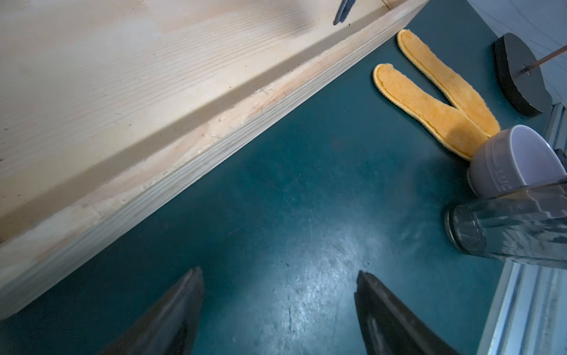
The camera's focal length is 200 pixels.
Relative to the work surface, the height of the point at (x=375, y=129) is 0 centimetres.
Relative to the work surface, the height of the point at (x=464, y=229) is 2 centimetres.
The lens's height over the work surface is 18 centimetres.
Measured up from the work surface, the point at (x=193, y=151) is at 5 centimetres.
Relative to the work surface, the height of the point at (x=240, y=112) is 5 centimetres.
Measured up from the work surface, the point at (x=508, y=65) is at 2 centimetres.
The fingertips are 8 centimetres off the work surface.
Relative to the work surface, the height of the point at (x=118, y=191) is 5 centimetres.
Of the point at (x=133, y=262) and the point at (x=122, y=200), the point at (x=133, y=262) is lower.
